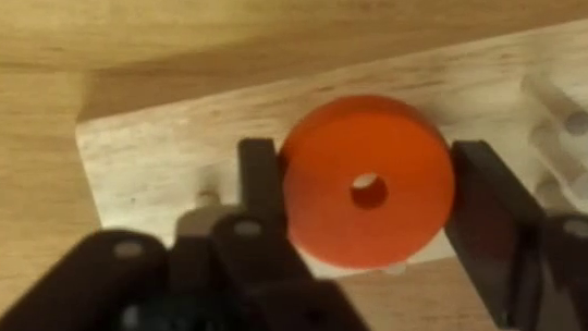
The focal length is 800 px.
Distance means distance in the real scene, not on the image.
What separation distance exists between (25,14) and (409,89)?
92 mm

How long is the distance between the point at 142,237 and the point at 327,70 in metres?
0.087

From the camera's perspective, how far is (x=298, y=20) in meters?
0.189

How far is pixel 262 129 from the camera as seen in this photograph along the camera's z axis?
171 mm

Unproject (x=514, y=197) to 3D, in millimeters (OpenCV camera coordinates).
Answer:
(38, 5, 144)

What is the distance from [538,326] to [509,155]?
0.053m

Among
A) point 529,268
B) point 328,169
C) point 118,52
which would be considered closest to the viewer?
point 529,268

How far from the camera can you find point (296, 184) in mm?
157

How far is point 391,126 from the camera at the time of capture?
0.154 m

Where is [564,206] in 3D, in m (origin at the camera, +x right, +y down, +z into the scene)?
(0.057, 0.008, 0.177)

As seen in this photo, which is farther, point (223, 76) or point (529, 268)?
point (223, 76)

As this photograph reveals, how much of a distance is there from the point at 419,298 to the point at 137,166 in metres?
0.091

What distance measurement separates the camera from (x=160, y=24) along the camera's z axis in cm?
18.7

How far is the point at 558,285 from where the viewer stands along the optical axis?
0.115m

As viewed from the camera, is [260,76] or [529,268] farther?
[260,76]

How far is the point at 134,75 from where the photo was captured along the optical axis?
0.192m

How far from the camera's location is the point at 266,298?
10.2cm

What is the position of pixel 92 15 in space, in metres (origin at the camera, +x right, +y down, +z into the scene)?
(-0.048, -0.036, 0.185)

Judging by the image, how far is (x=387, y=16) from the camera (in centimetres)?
19.0

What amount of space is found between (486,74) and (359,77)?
26 millimetres

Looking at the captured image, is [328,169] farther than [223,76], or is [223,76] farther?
[223,76]

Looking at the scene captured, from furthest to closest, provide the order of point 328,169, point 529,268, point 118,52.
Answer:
point 118,52 > point 328,169 > point 529,268

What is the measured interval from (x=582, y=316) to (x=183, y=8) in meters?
0.117
